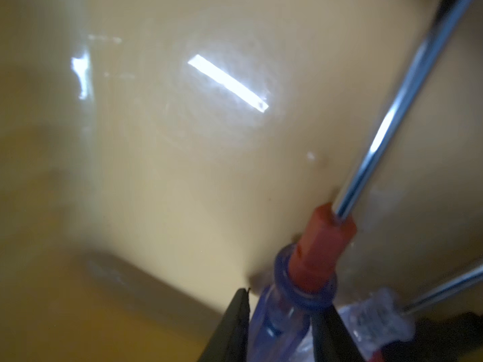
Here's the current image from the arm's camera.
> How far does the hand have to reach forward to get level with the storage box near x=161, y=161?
Roughly 1.2 centimetres.
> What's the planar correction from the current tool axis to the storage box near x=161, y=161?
It's 4.0 centimetres left and 5.8 centimetres up.
